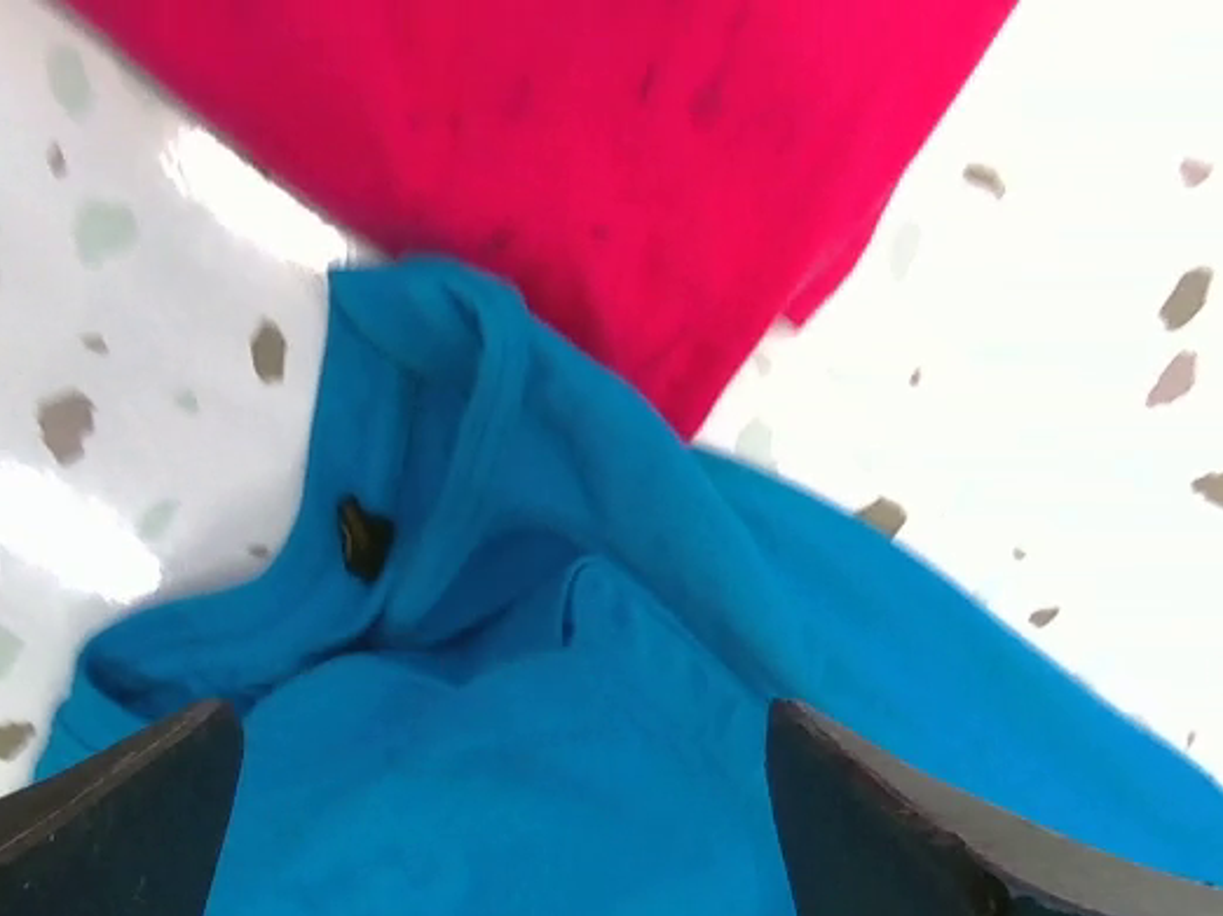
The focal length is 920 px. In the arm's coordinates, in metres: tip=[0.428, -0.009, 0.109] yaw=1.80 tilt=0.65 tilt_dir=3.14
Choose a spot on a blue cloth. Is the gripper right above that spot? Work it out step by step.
Blue cloth: pixel (500, 900)
Spot straight below the gripper: (454, 597)
Gap right in the picture ≈ 0.011 m
Gap up in the picture ≈ -0.084 m
Picture right, in the arm's axes = (cos(yaw), sin(yaw)) = (cos(1.80), sin(1.80)) = (-0.227, 0.974)
Picture up, in the arm's axes = (-sin(yaw), cos(yaw)) = (-0.974, -0.227)
Move = gap right × picture right + gap up × picture up = 0.011 × (-0.227, 0.974) + (-0.084) × (-0.974, -0.227) = (0.079, 0.030) m
Target = tip + move = (0.428, -0.009) + (0.079, 0.030) = (0.507, 0.021) m
Distance to move = √(0.079² + 0.030²) = 0.085 m
Lined up (within 0.02 m)? 0.085 ≥ 0.02, so no
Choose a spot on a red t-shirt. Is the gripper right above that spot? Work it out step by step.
Red t-shirt: pixel (678, 169)
Spot straight below the gripper: (454, 597)
Gap right in the picture ≈ 0.046 m
Gap up in the picture ≈ 0.098 m
Picture right, in the arm's axes = (cos(yaw), sin(yaw)) = (cos(1.80), sin(1.80)) = (-0.227, 0.974)
Picture up, in the arm's axes = (-sin(yaw), cos(yaw)) = (-0.974, -0.227)
Move = gap right × picture right + gap up × picture up = 0.046 × (-0.227, 0.974) + 0.098 × (-0.974, -0.227) = (-0.106, 0.023) m
Target = tip + move = (0.428, -0.009) + (-0.106, 0.023) = (0.322, 0.014) m
Distance to move = √((-0.106)² + 0.023²) = 0.108 m
Lined up (within 0.02 m)? 0.108 ≥ 0.02, so no
